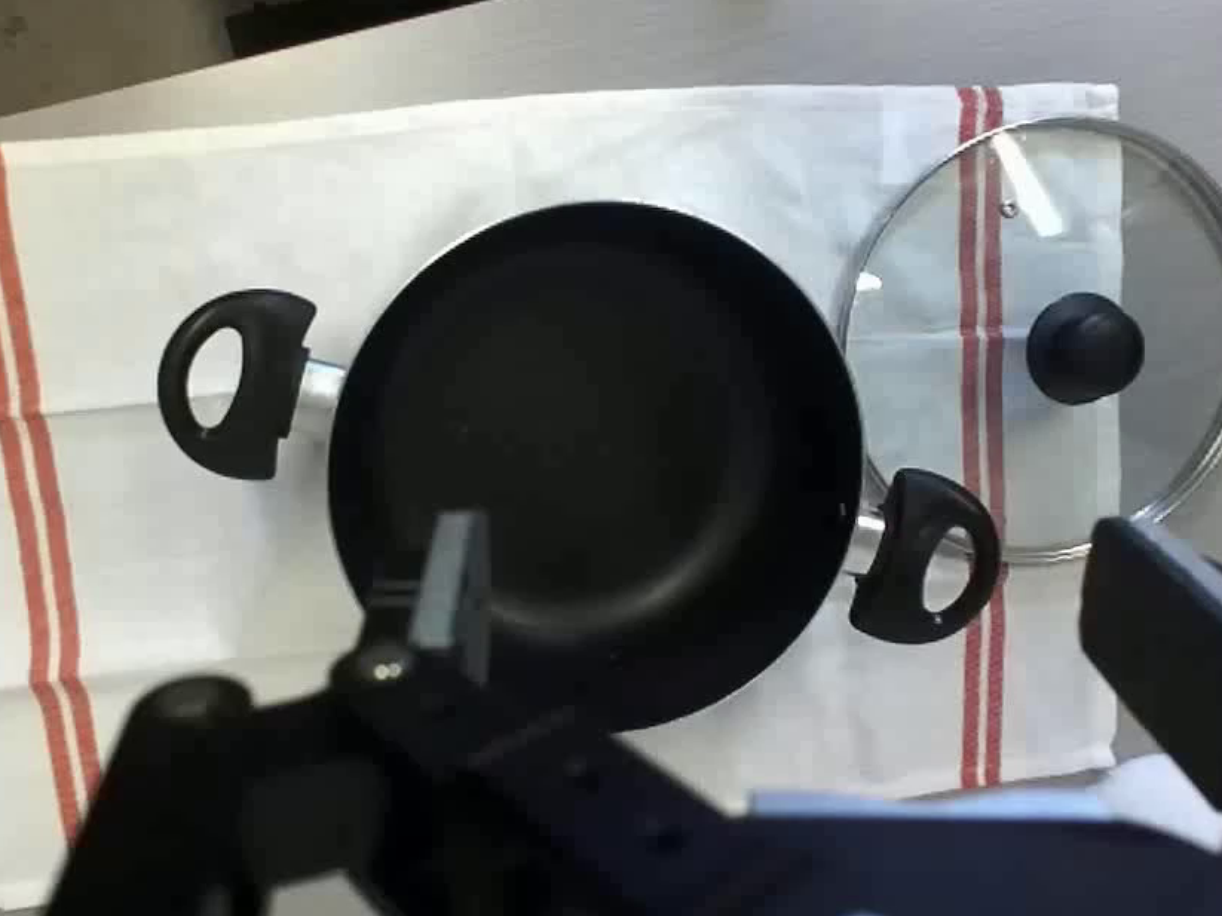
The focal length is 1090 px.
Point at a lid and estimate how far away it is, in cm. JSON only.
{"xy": [1053, 288], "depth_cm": 60.9}
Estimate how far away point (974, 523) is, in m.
0.511
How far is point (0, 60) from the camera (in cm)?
133.0
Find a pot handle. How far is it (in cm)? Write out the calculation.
Pixel: (268, 315)
Edges: (206, 468), (251, 289)
Apparent span = √((251 − 206)² + (468 − 289)²) = 185 px
Real span ≈ 8.0 cm
Depth = focal length × real span / apparent span = 1090 × 8.0 / 185 = 47.1 cm
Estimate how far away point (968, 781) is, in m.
0.652
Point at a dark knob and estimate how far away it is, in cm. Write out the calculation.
Pixel: (1086, 337)
Edges: (1042, 390), (1122, 311)
Apparent span = √((1122 − 1042)² + (390 − 311)²) = 112 px
Real span ≈ 5.8 cm
Depth = focal length × real span / apparent span = 1090 × 5.8 / 112 = 56.4 cm
